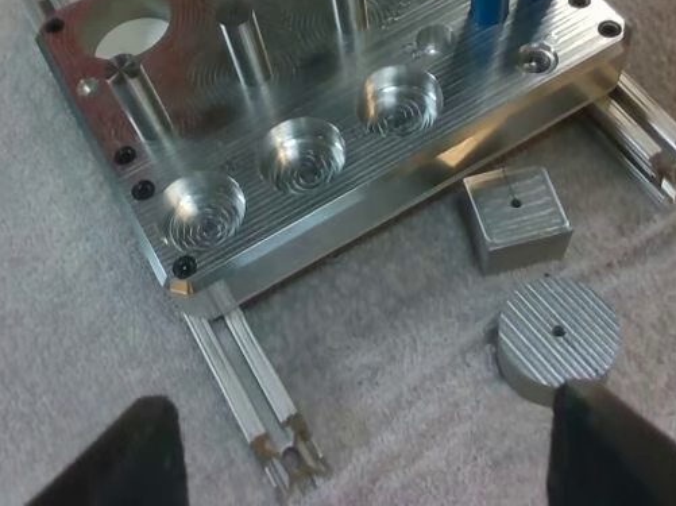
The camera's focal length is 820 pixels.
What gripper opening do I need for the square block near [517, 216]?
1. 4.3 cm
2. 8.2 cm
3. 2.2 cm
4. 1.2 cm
1. 4.3 cm
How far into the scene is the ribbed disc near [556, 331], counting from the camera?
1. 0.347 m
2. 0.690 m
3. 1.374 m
1. 0.347 m
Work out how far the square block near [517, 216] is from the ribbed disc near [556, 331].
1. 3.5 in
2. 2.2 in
2. 2.2 in
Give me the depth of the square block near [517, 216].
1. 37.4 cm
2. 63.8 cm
1. 37.4 cm
